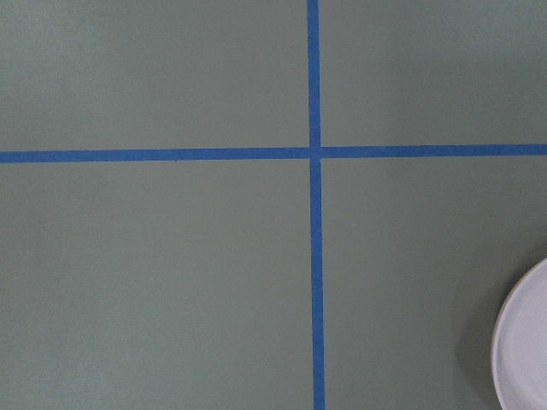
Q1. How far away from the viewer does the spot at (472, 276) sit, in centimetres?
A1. 35.4cm

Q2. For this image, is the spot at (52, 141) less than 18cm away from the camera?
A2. no

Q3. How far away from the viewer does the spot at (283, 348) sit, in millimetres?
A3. 355mm

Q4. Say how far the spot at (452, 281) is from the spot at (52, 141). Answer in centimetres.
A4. 37.6cm

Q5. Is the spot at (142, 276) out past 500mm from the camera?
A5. no

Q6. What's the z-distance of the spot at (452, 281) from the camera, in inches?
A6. 14.0in

